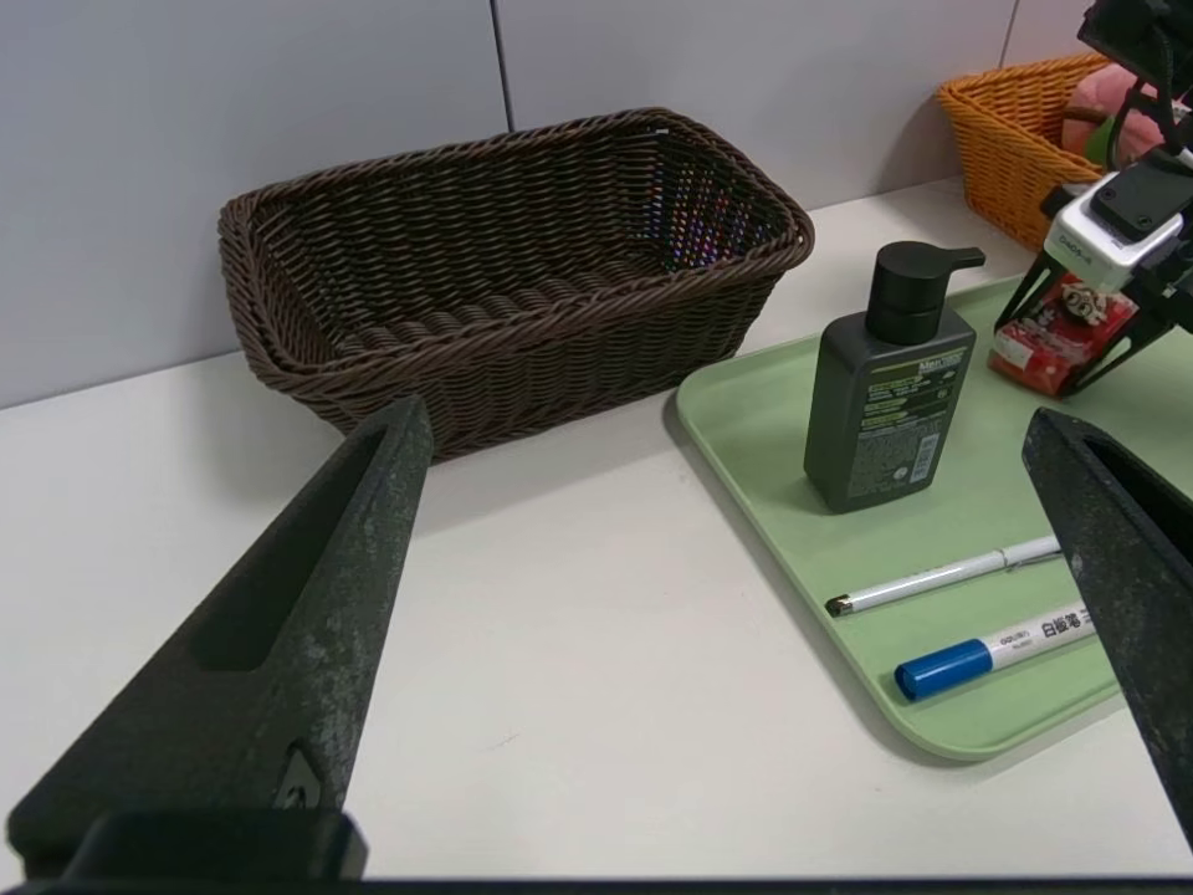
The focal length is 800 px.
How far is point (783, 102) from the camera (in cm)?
57.7
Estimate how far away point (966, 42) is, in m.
0.608
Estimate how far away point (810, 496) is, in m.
0.421
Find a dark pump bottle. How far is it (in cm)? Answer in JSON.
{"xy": [899, 346], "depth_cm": 34.8}
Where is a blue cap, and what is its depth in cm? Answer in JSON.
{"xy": [932, 673], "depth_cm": 33.0}
